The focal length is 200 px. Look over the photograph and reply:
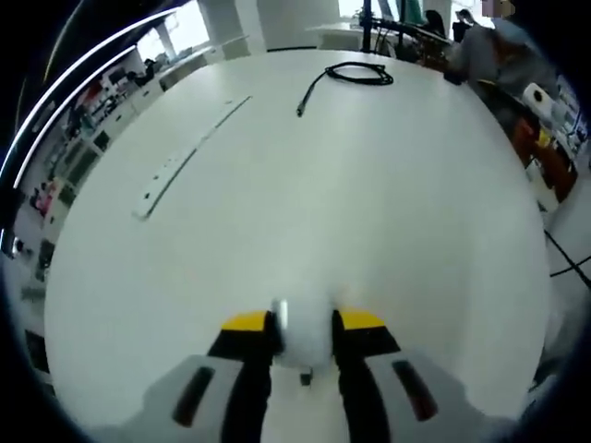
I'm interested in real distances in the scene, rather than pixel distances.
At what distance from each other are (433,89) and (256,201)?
1.544 ft

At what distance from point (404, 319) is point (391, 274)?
0.04 m

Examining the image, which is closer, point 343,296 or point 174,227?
point 343,296

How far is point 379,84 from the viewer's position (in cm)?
29.4

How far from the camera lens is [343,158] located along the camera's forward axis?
0.20 m

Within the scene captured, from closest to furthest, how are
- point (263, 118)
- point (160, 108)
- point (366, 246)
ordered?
point (366, 246) < point (263, 118) < point (160, 108)

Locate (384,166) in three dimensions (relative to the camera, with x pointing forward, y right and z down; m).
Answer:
(0.189, 0.091, -0.058)

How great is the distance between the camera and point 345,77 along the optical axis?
0.30m

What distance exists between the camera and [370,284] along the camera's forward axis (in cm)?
13.6

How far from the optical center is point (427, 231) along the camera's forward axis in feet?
0.49

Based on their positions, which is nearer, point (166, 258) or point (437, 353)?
point (437, 353)

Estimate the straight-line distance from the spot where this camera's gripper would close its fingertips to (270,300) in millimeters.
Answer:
27

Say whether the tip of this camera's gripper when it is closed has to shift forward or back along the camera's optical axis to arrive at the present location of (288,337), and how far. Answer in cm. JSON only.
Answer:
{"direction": "back", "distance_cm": 3.6}

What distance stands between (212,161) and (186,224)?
0.09m

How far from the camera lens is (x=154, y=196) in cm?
21.8

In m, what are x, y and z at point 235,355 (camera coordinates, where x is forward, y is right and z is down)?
(0.062, -0.026, 0.055)

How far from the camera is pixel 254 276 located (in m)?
0.15

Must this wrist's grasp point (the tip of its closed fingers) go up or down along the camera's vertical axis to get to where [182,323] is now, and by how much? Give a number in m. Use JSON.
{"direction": "down", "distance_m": 0.042}

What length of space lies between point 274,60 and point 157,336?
28.15 inches

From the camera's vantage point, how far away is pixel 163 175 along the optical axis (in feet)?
0.77

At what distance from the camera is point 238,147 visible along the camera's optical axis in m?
0.23

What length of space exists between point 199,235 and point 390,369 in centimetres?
18.8

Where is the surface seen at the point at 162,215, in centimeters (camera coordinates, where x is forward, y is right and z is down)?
(19.8, -16.8, -0.7)

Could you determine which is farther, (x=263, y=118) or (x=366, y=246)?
(x=263, y=118)

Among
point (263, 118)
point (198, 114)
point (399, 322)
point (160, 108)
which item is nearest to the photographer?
point (399, 322)

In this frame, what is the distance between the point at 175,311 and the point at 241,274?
0.259ft

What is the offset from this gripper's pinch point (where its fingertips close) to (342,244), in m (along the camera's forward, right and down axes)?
(0.031, 0.037, -0.032)
